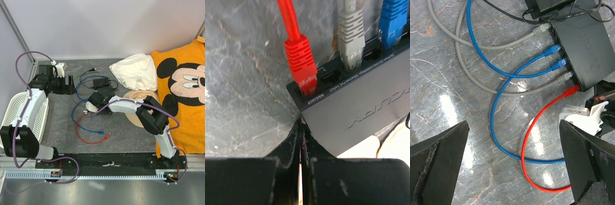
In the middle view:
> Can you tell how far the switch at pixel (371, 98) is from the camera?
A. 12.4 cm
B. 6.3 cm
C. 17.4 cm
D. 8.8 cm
A. 12.4 cm
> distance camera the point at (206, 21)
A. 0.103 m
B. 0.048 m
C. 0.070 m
C. 0.070 m
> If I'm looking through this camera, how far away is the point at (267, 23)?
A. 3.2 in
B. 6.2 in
A. 3.2 in
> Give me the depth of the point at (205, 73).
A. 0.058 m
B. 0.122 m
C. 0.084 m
C. 0.084 m
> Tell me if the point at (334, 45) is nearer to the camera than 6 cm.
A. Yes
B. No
B. No
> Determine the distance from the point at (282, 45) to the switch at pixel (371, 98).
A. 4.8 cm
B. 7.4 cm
B. 7.4 cm
